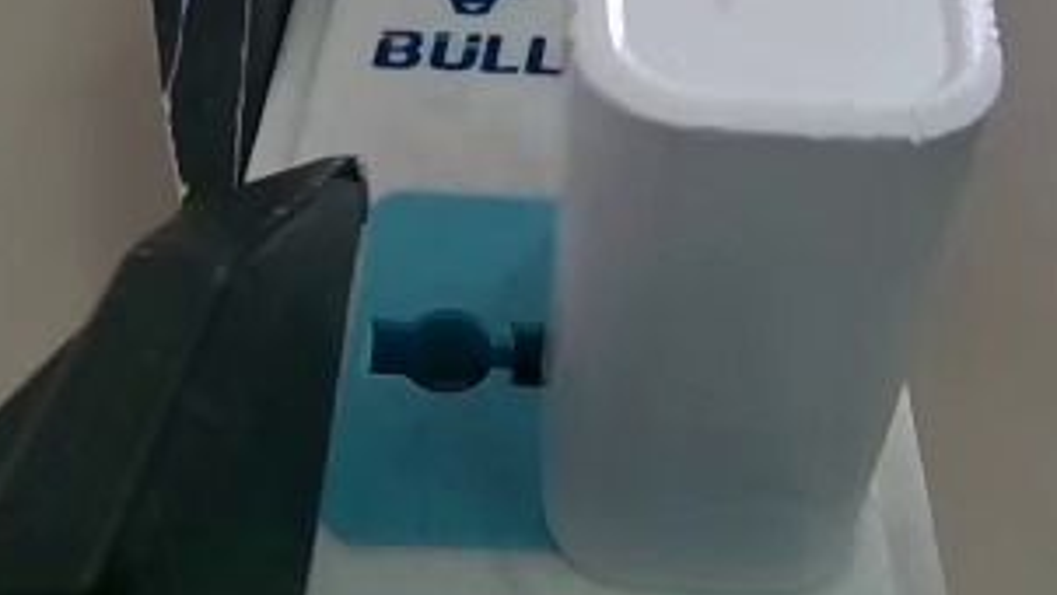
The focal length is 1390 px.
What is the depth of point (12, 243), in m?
0.157
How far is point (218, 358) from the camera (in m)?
0.076
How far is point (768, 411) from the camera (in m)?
0.087
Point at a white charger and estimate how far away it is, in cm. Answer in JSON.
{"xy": [782, 12], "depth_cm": 7.8}
